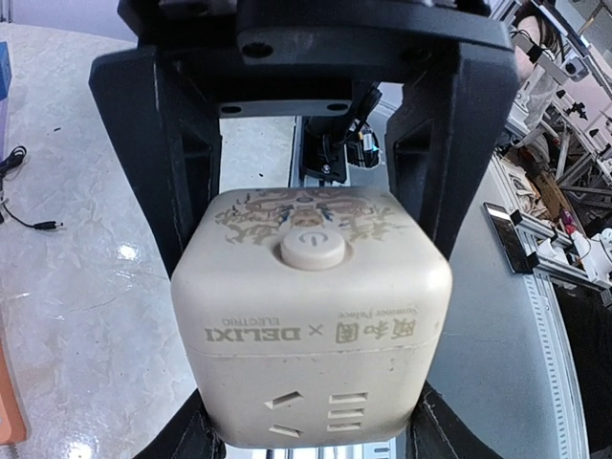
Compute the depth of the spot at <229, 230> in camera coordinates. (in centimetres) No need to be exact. 7 cm
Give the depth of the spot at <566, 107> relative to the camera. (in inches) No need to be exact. 126 in
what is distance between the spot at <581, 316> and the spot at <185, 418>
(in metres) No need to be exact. 0.96 m
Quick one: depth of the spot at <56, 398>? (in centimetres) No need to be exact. 20 cm
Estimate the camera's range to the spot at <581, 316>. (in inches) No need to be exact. 26 in
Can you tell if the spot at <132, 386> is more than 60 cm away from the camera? no
